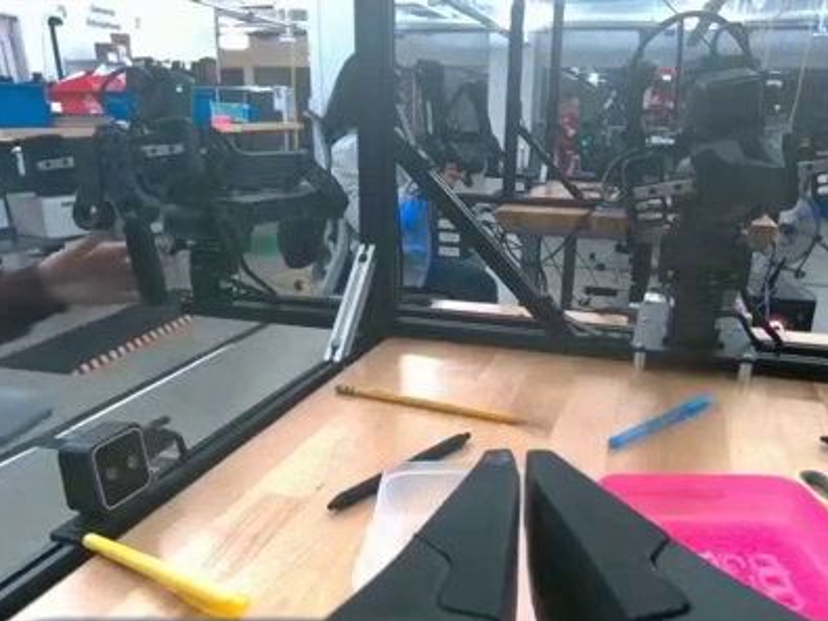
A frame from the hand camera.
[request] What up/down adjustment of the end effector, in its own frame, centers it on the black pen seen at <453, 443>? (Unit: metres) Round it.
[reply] For the arm to point straight at the black pen seen at <453, 443>, its up/down shift in the gripper frame is 0.18 m down.
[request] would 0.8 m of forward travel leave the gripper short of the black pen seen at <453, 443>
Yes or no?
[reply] no
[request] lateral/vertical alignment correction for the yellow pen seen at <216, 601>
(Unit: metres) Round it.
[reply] Move the gripper 0.13 m left and 0.17 m down.
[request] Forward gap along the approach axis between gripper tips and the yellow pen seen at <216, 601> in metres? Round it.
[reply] The yellow pen seen at <216, 601> is 0.19 m ahead.
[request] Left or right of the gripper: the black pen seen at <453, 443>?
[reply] Left!
